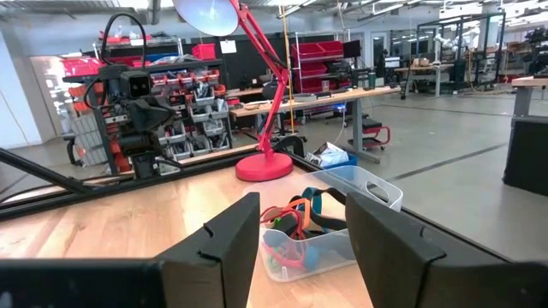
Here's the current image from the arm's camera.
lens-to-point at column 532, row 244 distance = 1503mm.
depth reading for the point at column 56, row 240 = 490mm.
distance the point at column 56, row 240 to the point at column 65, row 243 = 30mm.
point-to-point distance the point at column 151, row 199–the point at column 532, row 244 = 1943mm.
